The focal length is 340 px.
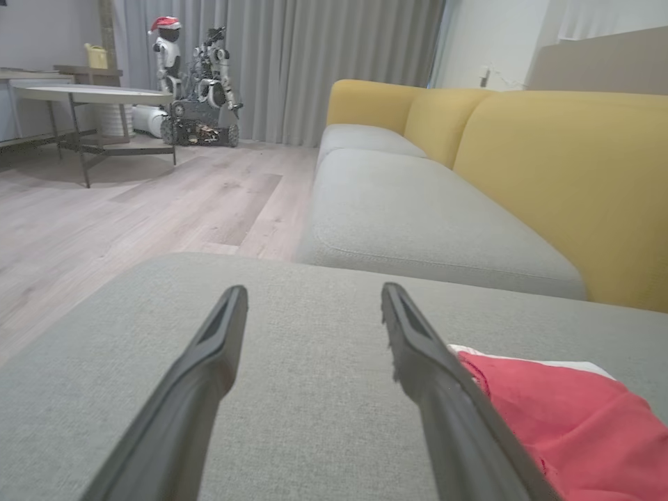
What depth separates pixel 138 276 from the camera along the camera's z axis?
1.356 ft

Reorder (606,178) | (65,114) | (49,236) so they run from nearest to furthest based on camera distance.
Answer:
1. (606,178)
2. (49,236)
3. (65,114)

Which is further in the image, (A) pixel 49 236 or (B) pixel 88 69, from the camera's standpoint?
(B) pixel 88 69

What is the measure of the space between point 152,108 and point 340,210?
307.5 cm

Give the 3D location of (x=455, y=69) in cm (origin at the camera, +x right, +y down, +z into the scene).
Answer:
(93.0, -138.9, 270.5)

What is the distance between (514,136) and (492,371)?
1.095 meters

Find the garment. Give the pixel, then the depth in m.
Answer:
(569, 424), 0.210 m

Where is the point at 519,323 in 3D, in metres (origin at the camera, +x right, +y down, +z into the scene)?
(0.211, 0.084, 0.395)

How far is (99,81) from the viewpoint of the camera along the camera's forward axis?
2.394 m

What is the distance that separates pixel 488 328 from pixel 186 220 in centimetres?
139.1

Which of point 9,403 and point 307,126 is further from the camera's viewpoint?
point 307,126

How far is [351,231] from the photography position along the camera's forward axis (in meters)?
0.680

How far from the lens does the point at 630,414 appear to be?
220mm

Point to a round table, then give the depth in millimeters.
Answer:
(90,94), 1591 millimeters

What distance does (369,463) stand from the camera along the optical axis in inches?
8.71

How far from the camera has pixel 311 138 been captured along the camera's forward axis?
368.5cm

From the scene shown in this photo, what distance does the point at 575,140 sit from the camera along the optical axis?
833 mm

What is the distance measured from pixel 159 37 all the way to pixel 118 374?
3.688 m

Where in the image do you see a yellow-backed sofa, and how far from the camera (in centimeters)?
(598, 181), 73.8 centimeters

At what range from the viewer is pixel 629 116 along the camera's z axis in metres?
0.714
